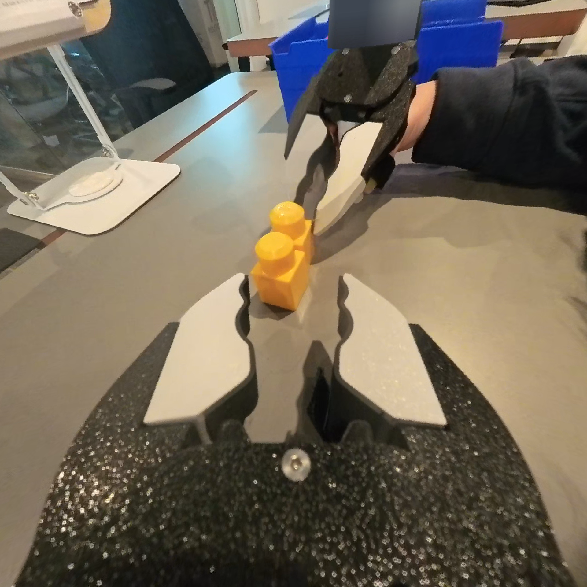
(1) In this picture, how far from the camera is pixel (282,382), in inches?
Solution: Roughly 6.6 inches.
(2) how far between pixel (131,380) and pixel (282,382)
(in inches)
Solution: About 4.4 inches.
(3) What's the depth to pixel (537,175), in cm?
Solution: About 23.7 centimetres.
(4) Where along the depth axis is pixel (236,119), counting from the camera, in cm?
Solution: Roughly 48.0 centimetres.
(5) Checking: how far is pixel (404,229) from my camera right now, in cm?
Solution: Somewhere near 24.2 centimetres.
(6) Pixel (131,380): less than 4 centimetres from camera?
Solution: No.
